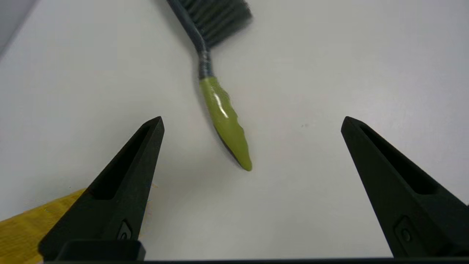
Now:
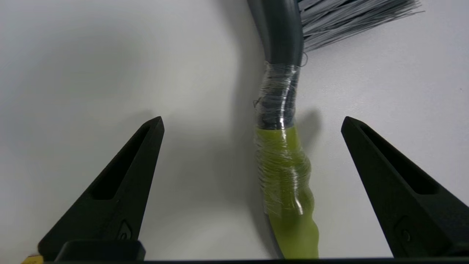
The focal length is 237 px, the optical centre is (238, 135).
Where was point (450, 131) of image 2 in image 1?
[308, 64]
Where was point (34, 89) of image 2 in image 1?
[100, 90]
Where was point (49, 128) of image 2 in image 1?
[108, 107]
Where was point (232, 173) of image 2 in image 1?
[198, 112]
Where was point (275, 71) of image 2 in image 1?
[198, 51]
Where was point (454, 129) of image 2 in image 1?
[310, 62]
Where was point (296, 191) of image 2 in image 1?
[220, 104]
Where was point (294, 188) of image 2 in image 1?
[219, 103]
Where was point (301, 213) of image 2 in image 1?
[226, 115]
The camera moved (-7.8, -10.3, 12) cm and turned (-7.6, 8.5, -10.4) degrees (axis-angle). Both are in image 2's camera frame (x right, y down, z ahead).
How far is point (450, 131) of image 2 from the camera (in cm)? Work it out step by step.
Same point in image 1: (308, 64)
Lens distortion: small
Without the rotation = (308, 64) rotated by (7.6, -8.5, 10.4) degrees = (288, 43)
Disparity in x = 288 - 450 = -162 px
Pixels from centre = 288 - 238 = 50 px
Depth = (focal length * move right - pixels from centre * move ahead) / disparity = (237 * (-7.8) - 50 * 12) / (-162) = (-1848.6 - 600) / (-162) = -2448.6 / (-162) = 15.1 cm
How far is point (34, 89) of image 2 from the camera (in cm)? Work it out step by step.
Same point in image 1: (100, 90)
Lens distortion: small
Without the rotation = (100, 90) rotated by (7.6, -8.5, 10.4) degrees = (56, 18)
Disparity in y = 18 - 89 = -71 px
Pixels from centre = 18 - 135 = -117 px
Depth = (focal length * move down - pixels from centre * move ahead) / disparity = (237 * (-10.3) - (-117) * 12) / (-71) = (-2441.1 - (-1404)) / (-71) = -1037.1 / (-71) = 14.6 cm
